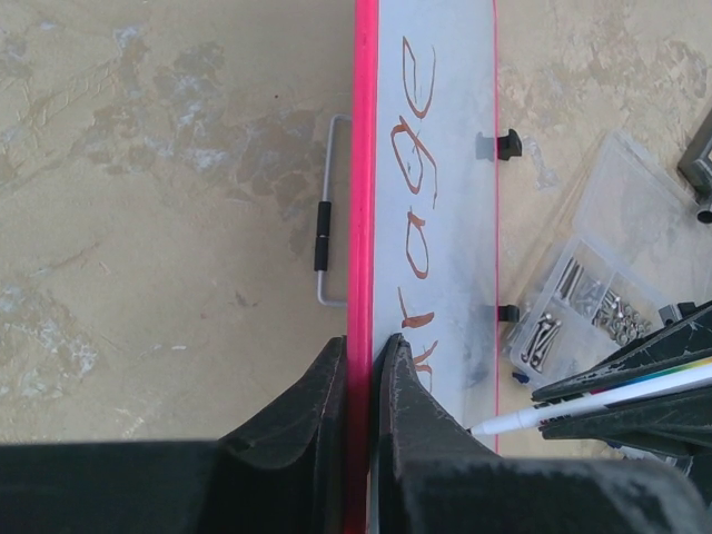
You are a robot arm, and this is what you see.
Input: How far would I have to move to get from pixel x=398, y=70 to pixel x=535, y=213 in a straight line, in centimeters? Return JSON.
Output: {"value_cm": 32.7}
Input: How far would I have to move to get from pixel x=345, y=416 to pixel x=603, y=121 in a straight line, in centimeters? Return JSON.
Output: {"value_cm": 47.9}
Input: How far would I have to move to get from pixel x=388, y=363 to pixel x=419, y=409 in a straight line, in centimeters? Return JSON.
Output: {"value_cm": 2.9}
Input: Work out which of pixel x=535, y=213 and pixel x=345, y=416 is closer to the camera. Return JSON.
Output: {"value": "pixel x=345, y=416"}
